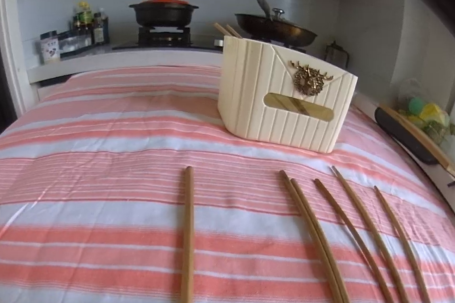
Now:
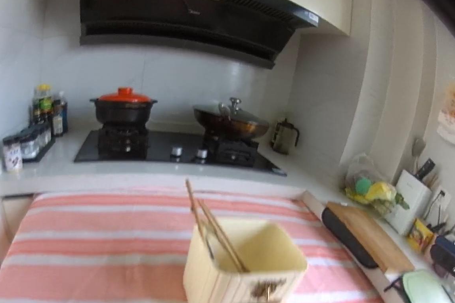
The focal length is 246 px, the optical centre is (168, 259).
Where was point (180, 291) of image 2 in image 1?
[215, 113]
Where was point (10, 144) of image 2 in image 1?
[48, 38]
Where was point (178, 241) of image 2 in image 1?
[216, 89]
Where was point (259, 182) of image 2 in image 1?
hidden
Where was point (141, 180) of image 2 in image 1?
[180, 56]
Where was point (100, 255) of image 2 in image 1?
[127, 92]
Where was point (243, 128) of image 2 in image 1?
[287, 30]
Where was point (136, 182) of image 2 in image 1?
[174, 58]
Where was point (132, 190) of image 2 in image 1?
[171, 66]
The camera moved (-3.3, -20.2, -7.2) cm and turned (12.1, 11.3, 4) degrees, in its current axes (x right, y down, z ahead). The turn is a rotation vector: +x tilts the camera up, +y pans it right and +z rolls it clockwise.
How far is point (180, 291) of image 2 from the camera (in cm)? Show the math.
In image 1: (215, 113)
Lens distortion: too large to triangulate
Depth by eye ≈ 42.0 cm
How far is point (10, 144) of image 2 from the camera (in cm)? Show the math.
In image 1: (48, 38)
Lens distortion: too large to triangulate
Depth by eye ≈ 54.7 cm
